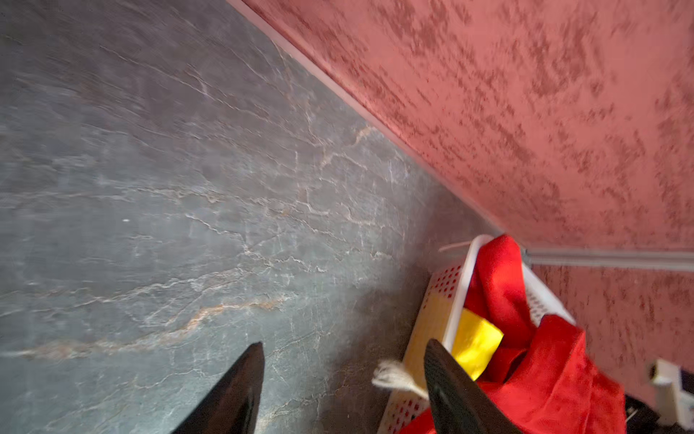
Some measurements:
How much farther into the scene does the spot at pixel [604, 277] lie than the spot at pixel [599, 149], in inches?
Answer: Around 12.1in
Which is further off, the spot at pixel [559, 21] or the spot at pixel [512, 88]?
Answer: The spot at pixel [512, 88]
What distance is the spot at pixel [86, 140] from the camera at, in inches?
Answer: Around 6.8in
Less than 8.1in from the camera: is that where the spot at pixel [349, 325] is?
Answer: No
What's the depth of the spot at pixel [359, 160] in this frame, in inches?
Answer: Around 13.2in
